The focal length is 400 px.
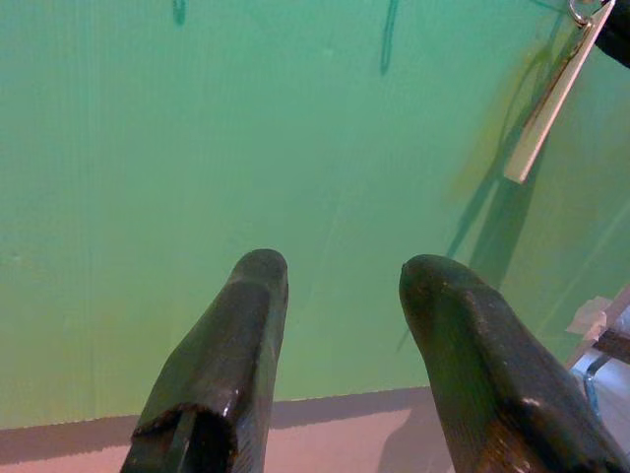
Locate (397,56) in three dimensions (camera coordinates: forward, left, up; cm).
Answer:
(21.0, -4.1, 9.4)

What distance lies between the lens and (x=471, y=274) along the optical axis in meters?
0.081

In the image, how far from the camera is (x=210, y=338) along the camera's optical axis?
2.52 inches

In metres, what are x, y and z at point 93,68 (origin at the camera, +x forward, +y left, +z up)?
(0.165, 0.093, 0.069)

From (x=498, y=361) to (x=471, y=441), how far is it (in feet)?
0.053

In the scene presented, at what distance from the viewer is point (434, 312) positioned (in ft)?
0.269

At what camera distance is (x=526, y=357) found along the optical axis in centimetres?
6.1

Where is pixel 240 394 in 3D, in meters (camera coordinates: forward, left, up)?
(0.057, 0.011, -0.023)

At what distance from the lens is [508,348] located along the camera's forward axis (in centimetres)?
6.2

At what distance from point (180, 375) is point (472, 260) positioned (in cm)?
29.1

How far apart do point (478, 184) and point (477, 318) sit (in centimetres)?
23.1

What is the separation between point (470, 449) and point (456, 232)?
0.796 ft

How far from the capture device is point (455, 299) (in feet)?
0.240

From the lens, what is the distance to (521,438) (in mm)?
56

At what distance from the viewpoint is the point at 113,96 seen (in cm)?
17.3

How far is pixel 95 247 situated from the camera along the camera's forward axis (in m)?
0.208
